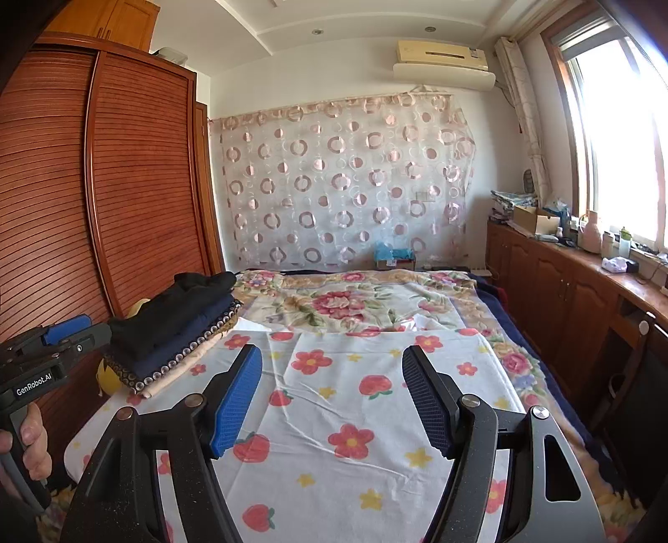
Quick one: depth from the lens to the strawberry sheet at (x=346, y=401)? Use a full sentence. From where the picture was taken, the strawberry sheet at (x=346, y=401) is about 0.3 m away.
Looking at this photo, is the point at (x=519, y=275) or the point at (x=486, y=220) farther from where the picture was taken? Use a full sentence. Between the point at (x=519, y=275) and the point at (x=486, y=220), the object deeper in the scene is the point at (x=486, y=220).
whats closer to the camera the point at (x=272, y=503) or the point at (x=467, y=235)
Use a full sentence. Looking at the point at (x=272, y=503) and the point at (x=467, y=235), the camera sits closer to the point at (x=272, y=503).
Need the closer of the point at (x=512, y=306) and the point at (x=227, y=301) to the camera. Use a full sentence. The nearer to the camera, of the point at (x=512, y=306) and the point at (x=227, y=301), is the point at (x=227, y=301).
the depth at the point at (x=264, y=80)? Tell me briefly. The point at (x=264, y=80) is at a depth of 1.7 m.
